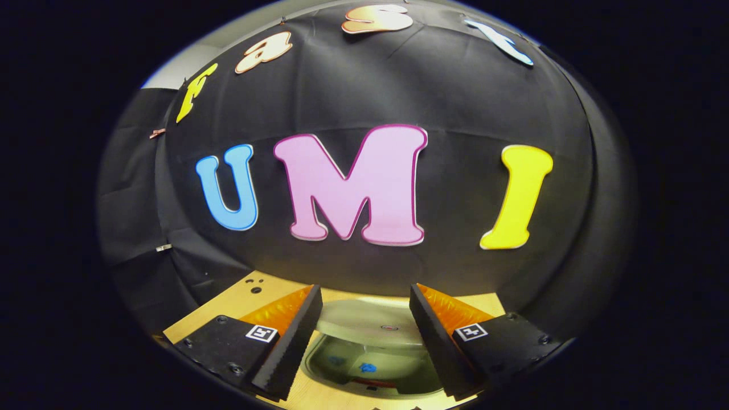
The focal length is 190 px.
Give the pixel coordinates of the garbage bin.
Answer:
[370,364]

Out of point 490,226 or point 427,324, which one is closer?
point 427,324

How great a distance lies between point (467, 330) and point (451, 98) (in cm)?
40.5

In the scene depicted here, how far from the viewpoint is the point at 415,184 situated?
1.189ft

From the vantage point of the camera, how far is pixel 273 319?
0.264 feet

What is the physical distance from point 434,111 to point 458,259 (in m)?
0.408

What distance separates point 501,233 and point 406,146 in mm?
333

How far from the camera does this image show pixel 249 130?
383 millimetres

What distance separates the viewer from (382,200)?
390mm

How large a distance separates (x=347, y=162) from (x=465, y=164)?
9.73 inches

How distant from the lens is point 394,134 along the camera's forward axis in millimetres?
326

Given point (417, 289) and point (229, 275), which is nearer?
point (417, 289)

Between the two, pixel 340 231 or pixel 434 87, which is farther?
pixel 340 231

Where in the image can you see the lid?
[370, 321]

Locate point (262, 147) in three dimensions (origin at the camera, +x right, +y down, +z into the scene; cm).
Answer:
(-26.8, -18.8, 39.9)

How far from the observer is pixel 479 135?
0.942ft

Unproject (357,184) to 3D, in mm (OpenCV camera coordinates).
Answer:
(-15, -63, 386)

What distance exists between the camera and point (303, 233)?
48.8 cm

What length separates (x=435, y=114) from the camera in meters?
0.294
